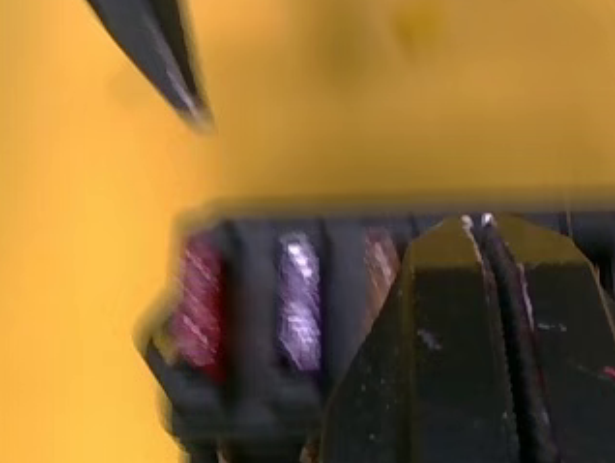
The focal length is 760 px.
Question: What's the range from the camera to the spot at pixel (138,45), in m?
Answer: 0.121 m

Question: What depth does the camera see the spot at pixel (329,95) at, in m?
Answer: 0.166 m

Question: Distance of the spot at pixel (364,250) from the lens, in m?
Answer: 0.127 m

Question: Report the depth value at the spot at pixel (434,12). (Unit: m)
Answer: 0.168 m

